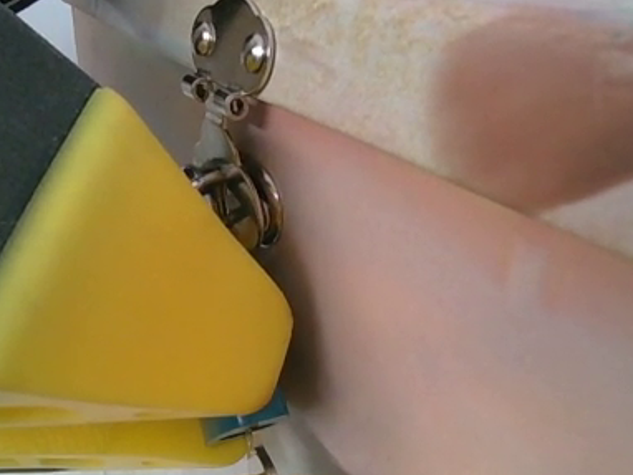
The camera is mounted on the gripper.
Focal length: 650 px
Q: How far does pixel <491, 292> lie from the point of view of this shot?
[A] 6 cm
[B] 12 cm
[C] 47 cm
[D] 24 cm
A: [A] 6 cm
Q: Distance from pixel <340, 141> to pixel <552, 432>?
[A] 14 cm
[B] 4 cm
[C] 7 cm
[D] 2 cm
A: [B] 4 cm
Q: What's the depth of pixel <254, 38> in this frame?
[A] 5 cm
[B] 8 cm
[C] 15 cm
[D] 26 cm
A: [B] 8 cm
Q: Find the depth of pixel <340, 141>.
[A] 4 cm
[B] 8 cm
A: [B] 8 cm
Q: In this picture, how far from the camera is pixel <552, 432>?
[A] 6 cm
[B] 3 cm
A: [A] 6 cm
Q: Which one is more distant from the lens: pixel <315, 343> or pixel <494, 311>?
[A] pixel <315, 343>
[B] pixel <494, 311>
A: [A] pixel <315, 343>
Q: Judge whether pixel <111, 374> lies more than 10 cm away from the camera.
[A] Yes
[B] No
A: [B] No
